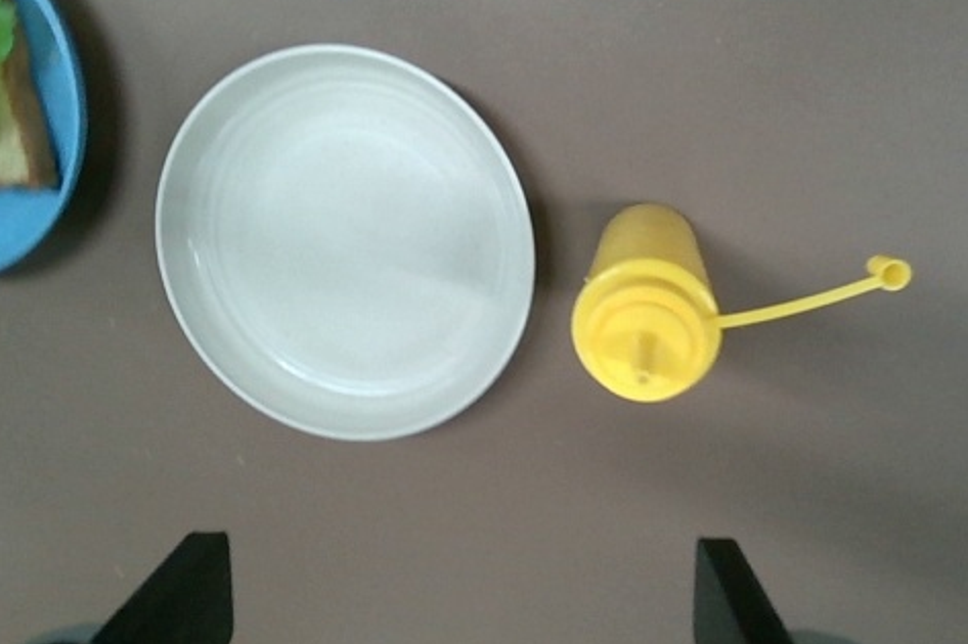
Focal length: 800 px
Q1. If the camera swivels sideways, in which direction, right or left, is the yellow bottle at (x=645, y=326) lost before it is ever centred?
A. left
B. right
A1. A

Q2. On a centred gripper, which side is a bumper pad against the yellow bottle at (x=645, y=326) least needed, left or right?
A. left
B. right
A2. A

